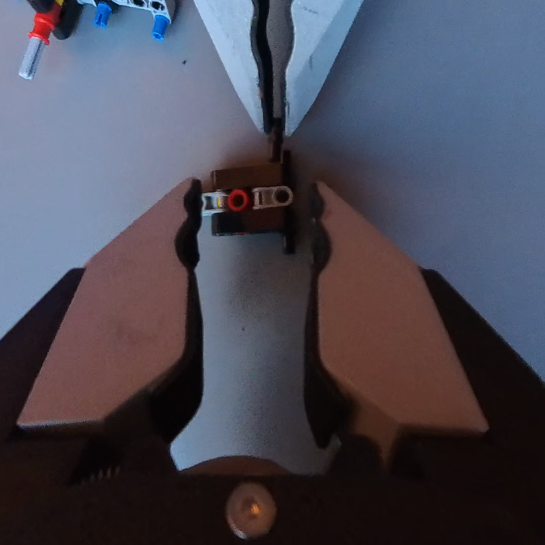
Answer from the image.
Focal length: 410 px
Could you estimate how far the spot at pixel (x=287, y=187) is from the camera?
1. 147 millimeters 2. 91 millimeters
1.
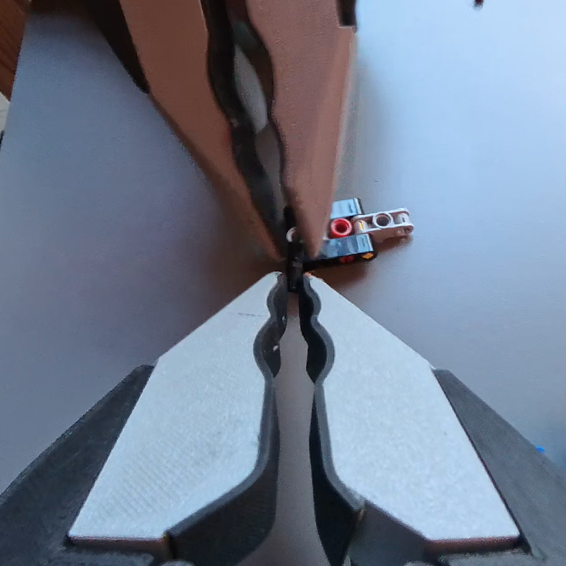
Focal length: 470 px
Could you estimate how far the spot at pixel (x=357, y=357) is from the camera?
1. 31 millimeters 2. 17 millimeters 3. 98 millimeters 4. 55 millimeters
3.
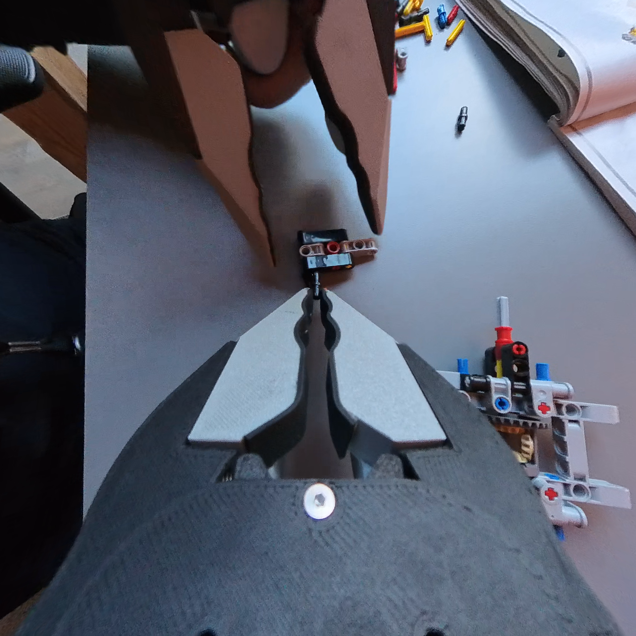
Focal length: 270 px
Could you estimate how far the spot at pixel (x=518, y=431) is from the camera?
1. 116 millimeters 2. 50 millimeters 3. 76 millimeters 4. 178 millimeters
1.
